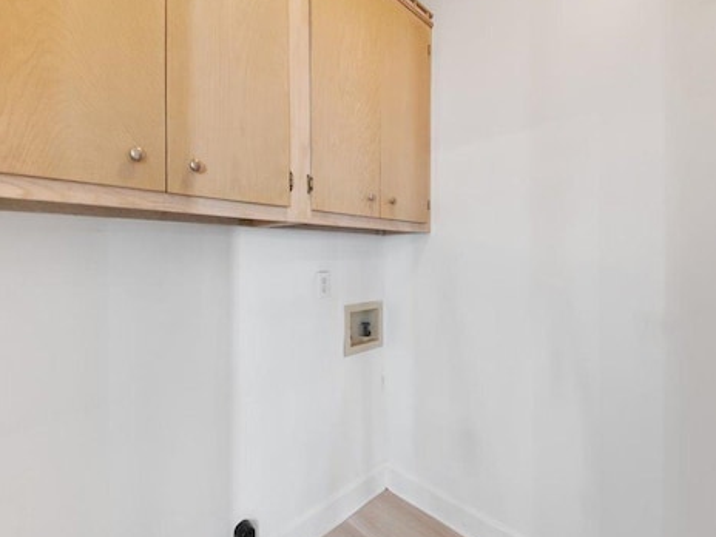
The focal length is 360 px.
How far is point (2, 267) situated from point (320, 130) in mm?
874

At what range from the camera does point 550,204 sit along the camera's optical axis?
1.23 metres

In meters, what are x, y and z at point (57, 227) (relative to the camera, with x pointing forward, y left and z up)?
(0.91, 0.74, 0.10)

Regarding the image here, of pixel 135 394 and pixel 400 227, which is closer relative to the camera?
pixel 135 394

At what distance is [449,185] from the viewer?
1.52 meters

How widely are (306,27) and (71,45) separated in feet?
2.11

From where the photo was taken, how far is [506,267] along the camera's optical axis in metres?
1.35

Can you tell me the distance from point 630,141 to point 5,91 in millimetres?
1498

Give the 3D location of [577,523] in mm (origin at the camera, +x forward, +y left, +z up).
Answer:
(1165, -740, -854)

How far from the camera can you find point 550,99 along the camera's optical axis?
123 centimetres

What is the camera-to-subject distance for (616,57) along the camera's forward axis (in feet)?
3.56

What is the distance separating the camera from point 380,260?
1785mm

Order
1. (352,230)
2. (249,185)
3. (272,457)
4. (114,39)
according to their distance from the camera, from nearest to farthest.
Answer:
(114,39), (249,185), (272,457), (352,230)

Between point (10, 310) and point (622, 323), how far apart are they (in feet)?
5.38

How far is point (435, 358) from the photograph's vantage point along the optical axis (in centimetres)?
160

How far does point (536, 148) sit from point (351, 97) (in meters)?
0.68

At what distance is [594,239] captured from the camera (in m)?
1.13

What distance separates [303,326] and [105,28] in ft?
3.45

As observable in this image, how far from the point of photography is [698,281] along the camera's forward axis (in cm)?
94

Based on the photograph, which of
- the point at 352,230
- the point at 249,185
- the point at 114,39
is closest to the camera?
the point at 114,39

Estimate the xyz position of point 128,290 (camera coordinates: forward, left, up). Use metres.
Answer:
(1.03, 0.64, -0.06)

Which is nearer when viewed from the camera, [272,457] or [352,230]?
[272,457]

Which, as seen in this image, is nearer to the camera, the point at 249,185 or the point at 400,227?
the point at 249,185
